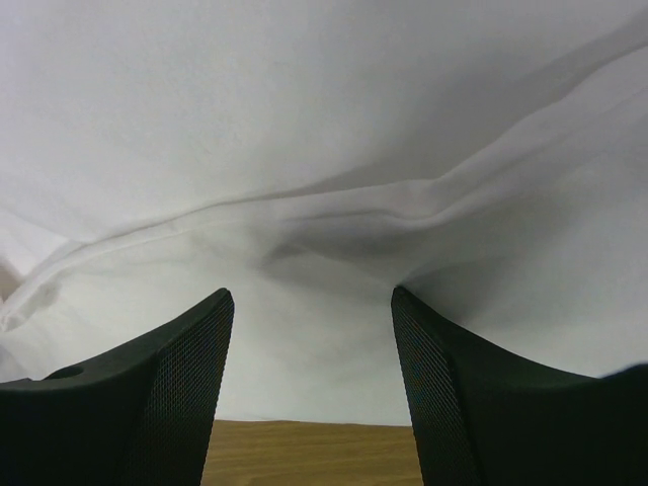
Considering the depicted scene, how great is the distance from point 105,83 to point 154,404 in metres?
0.113

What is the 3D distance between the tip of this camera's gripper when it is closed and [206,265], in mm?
54

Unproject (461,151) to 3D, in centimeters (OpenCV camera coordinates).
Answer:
(3.8, -2.6, 11.1)

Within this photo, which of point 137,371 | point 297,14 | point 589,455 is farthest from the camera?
point 297,14

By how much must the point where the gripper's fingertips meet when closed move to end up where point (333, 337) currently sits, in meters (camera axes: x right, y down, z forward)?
(0.009, 0.021, 0.025)

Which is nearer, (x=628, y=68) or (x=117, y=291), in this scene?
(x=628, y=68)

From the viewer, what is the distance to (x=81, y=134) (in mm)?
155

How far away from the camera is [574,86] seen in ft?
0.308

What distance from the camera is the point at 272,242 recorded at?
0.151 m

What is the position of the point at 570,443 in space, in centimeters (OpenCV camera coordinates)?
(2.9, 2.4, 4.7)

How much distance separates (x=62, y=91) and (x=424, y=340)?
154 millimetres

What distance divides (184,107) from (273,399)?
0.159 m

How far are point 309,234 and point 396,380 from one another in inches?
3.20

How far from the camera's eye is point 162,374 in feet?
0.286

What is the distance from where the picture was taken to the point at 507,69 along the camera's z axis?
9.6 centimetres

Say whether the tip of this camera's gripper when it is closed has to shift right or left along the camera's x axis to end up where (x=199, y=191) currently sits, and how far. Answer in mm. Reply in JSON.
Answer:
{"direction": "left", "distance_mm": 42}

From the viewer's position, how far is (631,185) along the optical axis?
0.102 metres

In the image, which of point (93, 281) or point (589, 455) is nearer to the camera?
point (589, 455)

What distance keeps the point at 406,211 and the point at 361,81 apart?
41mm

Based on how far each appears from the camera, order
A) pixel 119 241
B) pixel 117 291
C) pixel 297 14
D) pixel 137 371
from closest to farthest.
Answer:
pixel 137 371, pixel 297 14, pixel 119 241, pixel 117 291

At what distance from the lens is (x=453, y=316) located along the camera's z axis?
0.476 feet

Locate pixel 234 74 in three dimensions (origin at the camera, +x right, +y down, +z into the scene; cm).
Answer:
(-2.8, -5.2, 12.0)

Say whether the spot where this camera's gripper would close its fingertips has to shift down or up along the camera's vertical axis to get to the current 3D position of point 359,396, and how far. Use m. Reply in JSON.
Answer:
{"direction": "down", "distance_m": 0.054}

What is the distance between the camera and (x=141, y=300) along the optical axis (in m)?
0.206

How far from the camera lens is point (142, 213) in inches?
6.67

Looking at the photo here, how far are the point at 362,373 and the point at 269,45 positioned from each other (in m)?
0.139

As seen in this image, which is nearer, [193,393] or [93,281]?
[193,393]
